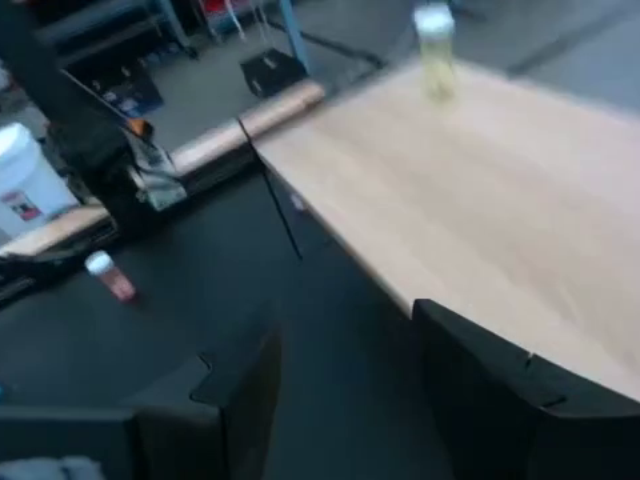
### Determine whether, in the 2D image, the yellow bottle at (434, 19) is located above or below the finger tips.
above

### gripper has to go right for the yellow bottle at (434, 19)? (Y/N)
Y

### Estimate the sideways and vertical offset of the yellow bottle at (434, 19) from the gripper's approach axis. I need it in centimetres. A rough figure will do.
right 9 cm, up 10 cm

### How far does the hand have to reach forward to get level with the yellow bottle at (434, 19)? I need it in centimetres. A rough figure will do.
27 cm

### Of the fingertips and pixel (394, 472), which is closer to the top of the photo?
the fingertips

